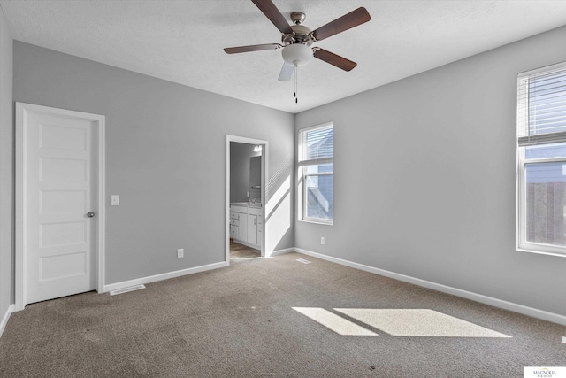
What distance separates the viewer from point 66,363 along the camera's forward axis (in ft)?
6.43

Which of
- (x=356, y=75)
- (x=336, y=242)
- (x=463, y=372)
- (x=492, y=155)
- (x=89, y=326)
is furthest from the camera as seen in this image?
(x=336, y=242)

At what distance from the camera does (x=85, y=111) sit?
124 inches

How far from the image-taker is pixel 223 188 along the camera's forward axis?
4.31 meters

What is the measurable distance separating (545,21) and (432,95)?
1118 millimetres

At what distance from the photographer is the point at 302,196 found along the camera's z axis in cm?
529

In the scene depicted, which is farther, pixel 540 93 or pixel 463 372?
pixel 540 93

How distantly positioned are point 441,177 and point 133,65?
4.00m

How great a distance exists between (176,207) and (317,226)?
7.96 ft

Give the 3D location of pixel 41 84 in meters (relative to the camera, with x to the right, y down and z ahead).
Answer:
(-2.57, -1.11, 2.90)

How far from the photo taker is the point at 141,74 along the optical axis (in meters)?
3.53

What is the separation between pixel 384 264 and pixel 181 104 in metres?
3.69

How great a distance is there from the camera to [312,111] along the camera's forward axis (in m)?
5.02

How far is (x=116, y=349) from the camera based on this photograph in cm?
213

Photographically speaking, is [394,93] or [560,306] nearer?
[560,306]

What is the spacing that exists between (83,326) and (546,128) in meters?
4.73

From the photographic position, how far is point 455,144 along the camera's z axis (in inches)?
126

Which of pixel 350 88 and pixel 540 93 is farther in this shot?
pixel 350 88

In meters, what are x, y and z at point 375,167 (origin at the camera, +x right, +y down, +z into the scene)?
(1.37, -0.31, 4.04)

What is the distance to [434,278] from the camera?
3400 millimetres

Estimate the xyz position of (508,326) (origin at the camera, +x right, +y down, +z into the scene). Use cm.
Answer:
(205, 125, 248)

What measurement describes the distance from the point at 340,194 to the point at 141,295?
125 inches

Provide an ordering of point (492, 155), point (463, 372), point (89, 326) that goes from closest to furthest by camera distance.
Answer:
point (463, 372)
point (89, 326)
point (492, 155)
